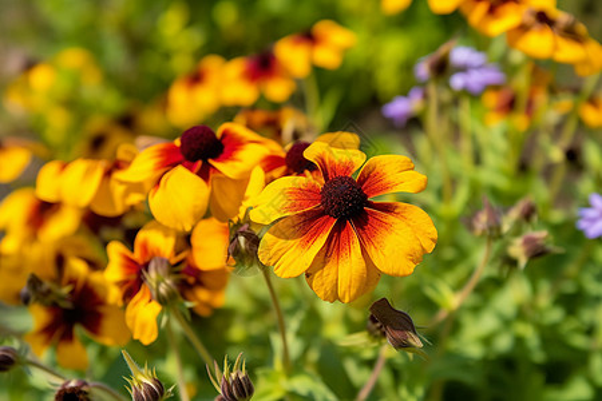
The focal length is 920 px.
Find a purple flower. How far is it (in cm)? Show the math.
Pixel: (476, 79)
Edge pixels: (450, 83), (503, 74)
Span in pixels = sqrt((503 - 450)^2 + (83 - 74)^2) = 54 px
Actual span: about 2.7 cm
Distance from the camera = focal length * actual span / span in pixels = 920 * 2.7 / 54 = 46.0 cm
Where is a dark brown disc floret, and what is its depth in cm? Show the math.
Pixel: (343, 198)
Edge pixels: (321, 191), (364, 205)
Span in pixels = sqrt((364 - 321)^2 + (205 - 191)^2) = 45 px
Actual span: about 1.4 cm
Distance from the camera = focal length * actual span / span in pixels = 920 * 1.4 / 45 = 28.6 cm
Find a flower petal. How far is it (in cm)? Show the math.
Pixel: (395, 235)
Edge pixels: (356, 217), (430, 251)
Span in pixels = sqrt((430 - 356)^2 + (251 - 217)^2) = 81 px
Actual span: about 2.5 cm
Distance from the camera = focal length * actual span / span in pixels = 920 * 2.5 / 81 = 28.4 cm
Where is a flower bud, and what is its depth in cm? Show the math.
Pixel: (393, 325)
Edge pixels: (372, 304), (422, 346)
Span in pixels = sqrt((422 - 372)^2 + (346 - 304)^2) = 65 px
Actual span: about 2.0 cm
Distance from the camera = focal length * actual span / span in pixels = 920 * 2.0 / 65 = 28.3 cm
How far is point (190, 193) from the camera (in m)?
0.30
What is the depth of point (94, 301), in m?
0.35
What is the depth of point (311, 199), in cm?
28.7
